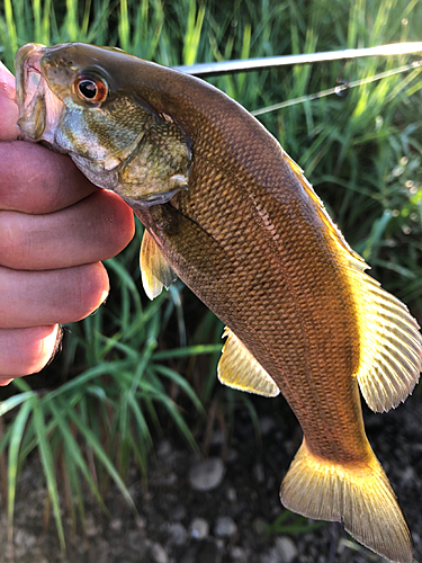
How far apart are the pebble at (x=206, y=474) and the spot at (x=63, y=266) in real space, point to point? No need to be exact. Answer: 38 centimetres.
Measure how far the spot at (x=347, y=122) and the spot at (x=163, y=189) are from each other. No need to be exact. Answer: 44 centimetres.
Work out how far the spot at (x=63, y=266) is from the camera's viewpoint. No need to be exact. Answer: 36 centimetres.
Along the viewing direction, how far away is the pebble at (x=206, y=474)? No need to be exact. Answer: 67 centimetres.
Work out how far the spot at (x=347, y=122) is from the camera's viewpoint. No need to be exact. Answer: 71 centimetres.
